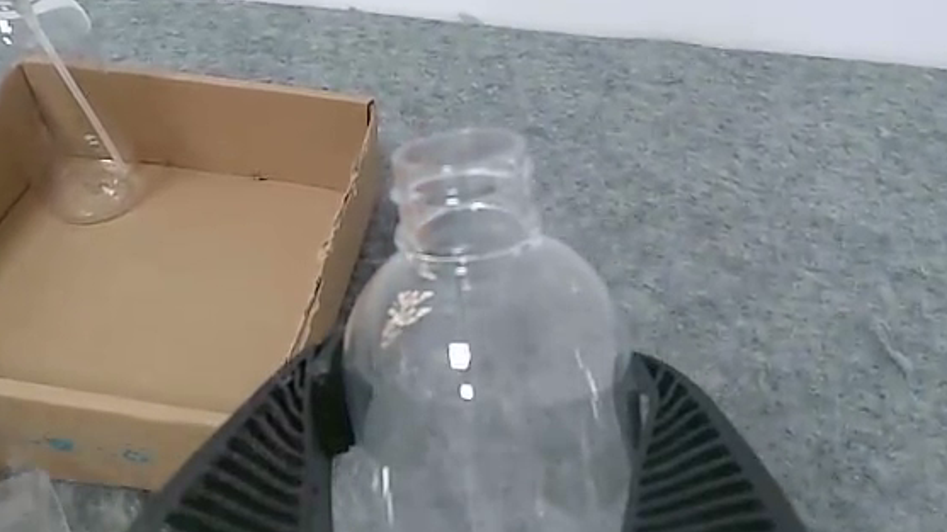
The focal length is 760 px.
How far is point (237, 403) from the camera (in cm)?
27.7
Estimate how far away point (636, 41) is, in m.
0.465
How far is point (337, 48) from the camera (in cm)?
43.5
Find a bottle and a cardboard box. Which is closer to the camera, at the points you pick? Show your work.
Bottle: at (487, 359), depth: about 11.2 cm
Cardboard box: at (101, 344), depth: about 29.1 cm
Compare the depths: 11.2 < 29.1
Closer: bottle
